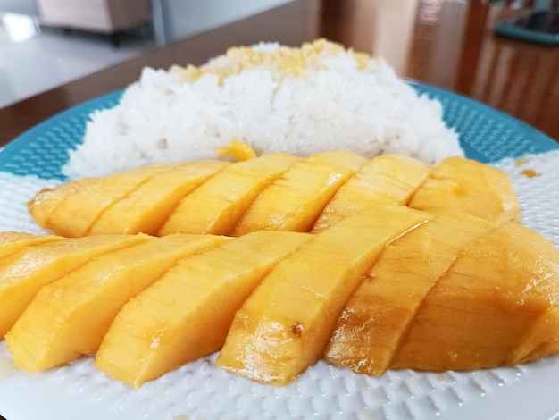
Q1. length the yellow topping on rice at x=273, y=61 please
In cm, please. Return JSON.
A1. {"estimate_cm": 7.5}

